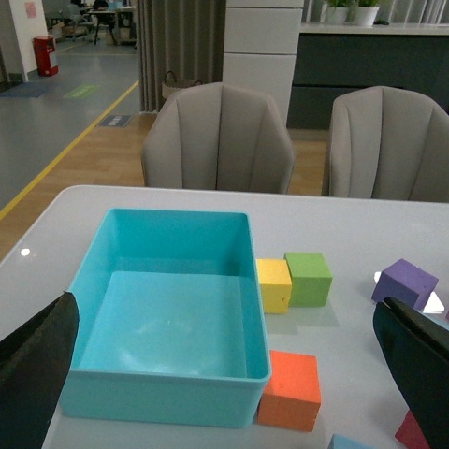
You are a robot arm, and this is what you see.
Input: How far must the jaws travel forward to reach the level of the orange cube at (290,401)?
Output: In the gripper's forward direction, the gap from the tips to the orange cube at (290,401) measures 7 in.
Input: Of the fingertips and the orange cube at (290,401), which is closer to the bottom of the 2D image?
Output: The orange cube at (290,401) is nearer the bottom of the 2D image than the fingertips.
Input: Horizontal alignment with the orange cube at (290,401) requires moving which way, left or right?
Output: Horizontally, the orange cube at (290,401) is offset from the gripper to the right.
